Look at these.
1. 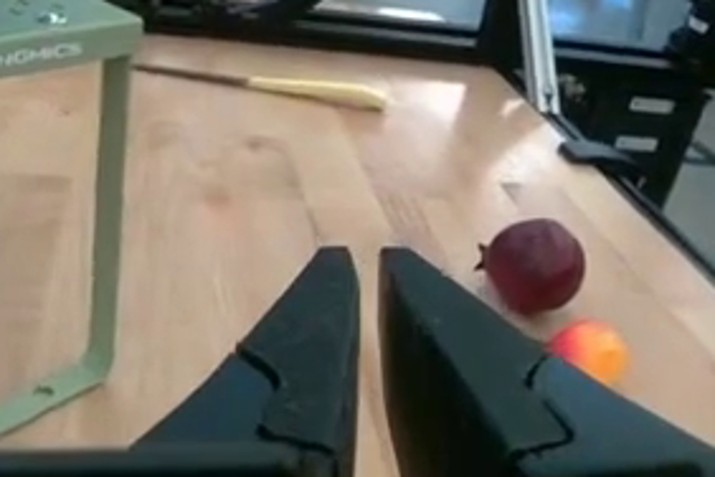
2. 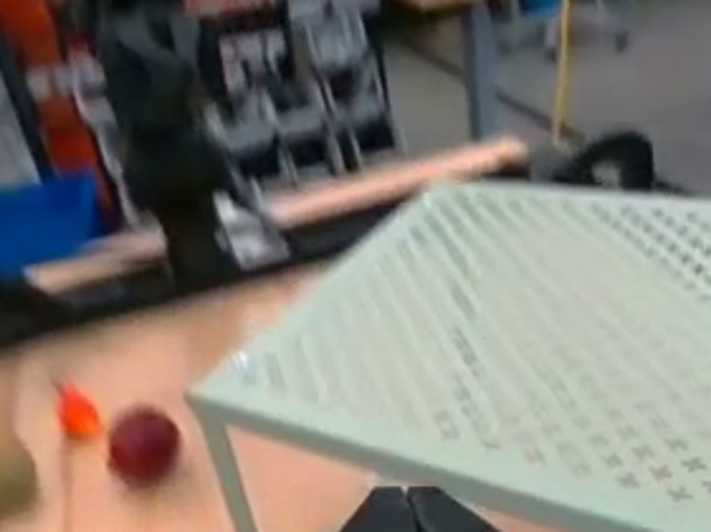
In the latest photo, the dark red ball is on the left.
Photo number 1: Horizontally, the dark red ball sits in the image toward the right.
